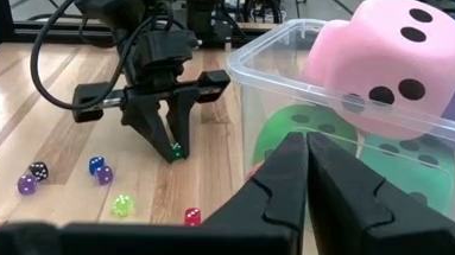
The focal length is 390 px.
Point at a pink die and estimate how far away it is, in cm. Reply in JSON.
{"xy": [385, 59], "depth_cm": 24.9}
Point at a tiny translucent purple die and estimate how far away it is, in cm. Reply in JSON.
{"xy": [26, 182], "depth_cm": 36.4}
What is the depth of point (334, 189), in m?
0.075
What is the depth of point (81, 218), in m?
0.344
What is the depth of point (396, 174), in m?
0.289
